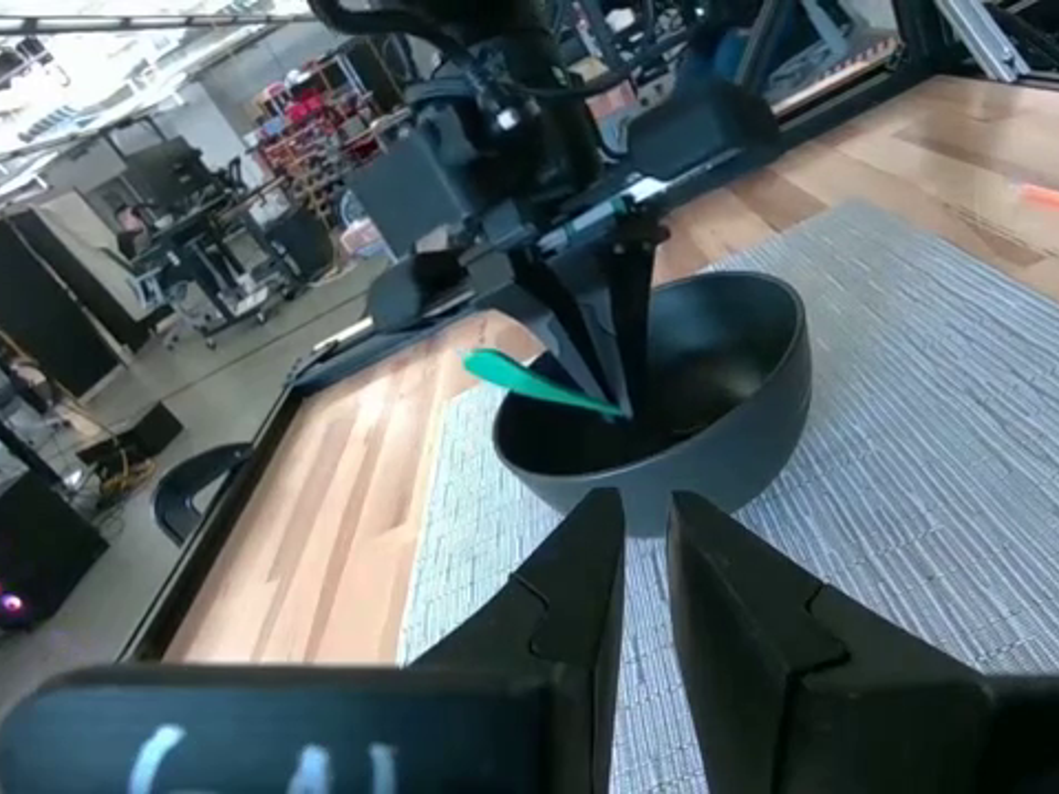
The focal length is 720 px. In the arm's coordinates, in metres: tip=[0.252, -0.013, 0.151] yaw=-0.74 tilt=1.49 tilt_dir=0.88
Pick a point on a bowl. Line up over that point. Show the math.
Bowl: pixel (696, 406)
Where the gripper would land: below the picture
Error right in the picture ≈ -0.006 m
Error up in the picture ≈ 0.257 m
Picture right, in the arm's axes = (cos(yaw), sin(yaw)) = (cos(-0.74), sin(-0.74)) = (0.738, -0.674)
Picture up, in the arm's axes = (-sin(yaw), cos(yaw)) = (0.674, 0.738)
Move = error right * picture right + error up * picture up = -0.006 * (0.738, -0.674) + 0.257 * (0.674, 0.738) = (0.169, 0.194) m
Goal = tip + move = (0.252, -0.013) + (0.169, 0.194) = (0.421, 0.181) m
Distance to move = sqrt(0.169^2 + 0.194^2) = 0.257 m
Already lined up (within 0.02 m)? 0.257 >= 0.02, so no
